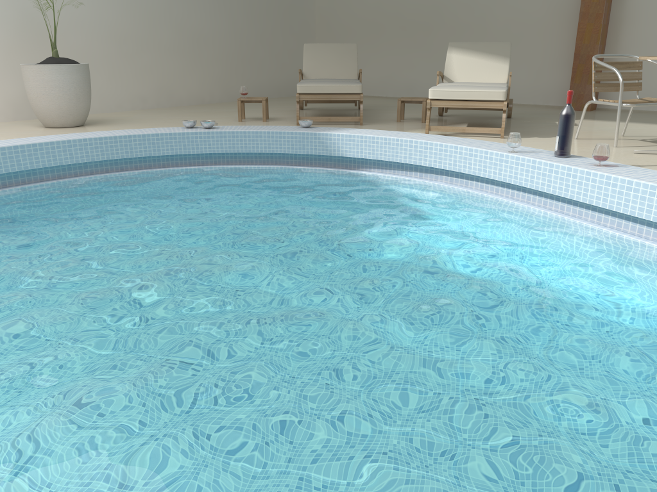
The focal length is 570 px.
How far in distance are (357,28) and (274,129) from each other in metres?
5.36

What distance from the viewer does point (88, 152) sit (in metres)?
4.83

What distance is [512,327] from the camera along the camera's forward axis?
2222 mm

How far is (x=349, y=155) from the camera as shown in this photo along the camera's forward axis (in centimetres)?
504

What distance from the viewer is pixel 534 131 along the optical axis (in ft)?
18.6

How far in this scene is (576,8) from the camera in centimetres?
761

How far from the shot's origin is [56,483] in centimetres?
142

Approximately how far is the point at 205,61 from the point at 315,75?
223cm

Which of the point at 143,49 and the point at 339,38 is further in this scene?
the point at 339,38

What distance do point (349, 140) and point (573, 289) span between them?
2.82 meters

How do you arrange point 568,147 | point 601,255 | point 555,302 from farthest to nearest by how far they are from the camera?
point 568,147 > point 601,255 > point 555,302

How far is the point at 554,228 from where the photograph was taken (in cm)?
346

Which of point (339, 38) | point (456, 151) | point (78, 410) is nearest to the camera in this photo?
point (78, 410)

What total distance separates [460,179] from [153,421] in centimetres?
344

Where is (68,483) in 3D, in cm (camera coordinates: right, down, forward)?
(-65, 60, 142)

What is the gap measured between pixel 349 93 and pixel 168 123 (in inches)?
81.2

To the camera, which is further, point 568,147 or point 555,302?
point 568,147

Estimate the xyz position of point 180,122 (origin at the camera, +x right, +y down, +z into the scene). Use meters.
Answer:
(-1.68, -1.40, 6.46)

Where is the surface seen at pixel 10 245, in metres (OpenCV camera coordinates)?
(-1.77, 0.00, 3.17)

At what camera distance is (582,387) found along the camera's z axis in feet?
5.98

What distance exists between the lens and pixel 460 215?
3729 mm

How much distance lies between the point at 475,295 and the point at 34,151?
148 inches

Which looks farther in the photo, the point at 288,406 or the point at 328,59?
the point at 328,59
